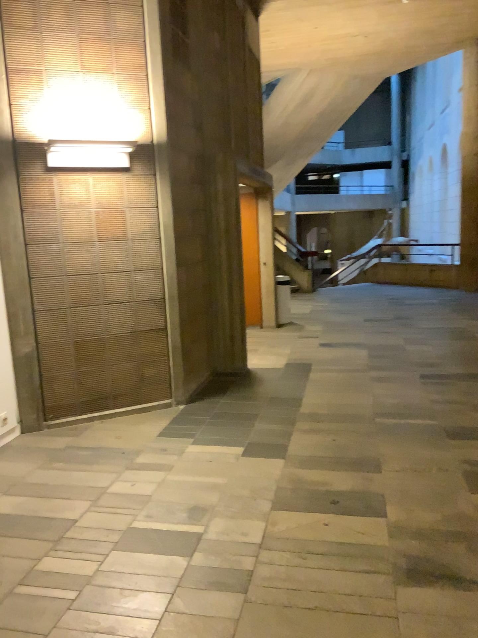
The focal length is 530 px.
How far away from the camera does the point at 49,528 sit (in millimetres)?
2748

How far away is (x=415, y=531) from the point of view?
2578 mm

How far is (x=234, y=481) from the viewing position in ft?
10.4

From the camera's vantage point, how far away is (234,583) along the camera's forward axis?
2264 millimetres

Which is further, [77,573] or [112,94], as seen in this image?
[112,94]

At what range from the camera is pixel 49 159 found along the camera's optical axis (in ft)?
12.6

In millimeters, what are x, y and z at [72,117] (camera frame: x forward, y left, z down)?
(3998, 1249, -1467)

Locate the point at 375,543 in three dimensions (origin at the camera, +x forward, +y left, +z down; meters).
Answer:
(2.49, -0.65, 1.08)

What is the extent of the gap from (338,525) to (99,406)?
2.41 m

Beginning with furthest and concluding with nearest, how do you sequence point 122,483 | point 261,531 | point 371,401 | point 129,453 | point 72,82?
point 371,401, point 72,82, point 129,453, point 122,483, point 261,531

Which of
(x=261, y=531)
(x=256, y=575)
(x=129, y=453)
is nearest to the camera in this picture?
(x=256, y=575)

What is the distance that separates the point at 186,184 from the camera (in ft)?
15.9

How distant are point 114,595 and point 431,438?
2.37 metres

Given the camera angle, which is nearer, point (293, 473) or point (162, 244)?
point (293, 473)

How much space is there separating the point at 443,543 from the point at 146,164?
3335 mm

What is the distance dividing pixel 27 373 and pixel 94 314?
68cm

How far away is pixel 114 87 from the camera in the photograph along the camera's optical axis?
409cm

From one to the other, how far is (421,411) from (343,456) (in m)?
1.07

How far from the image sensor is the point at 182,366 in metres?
4.75

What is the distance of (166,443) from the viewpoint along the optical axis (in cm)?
377

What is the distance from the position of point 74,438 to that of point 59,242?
1.49 meters

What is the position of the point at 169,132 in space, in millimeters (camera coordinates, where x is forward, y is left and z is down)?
(4500, 582, -1525)

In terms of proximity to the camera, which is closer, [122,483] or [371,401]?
[122,483]
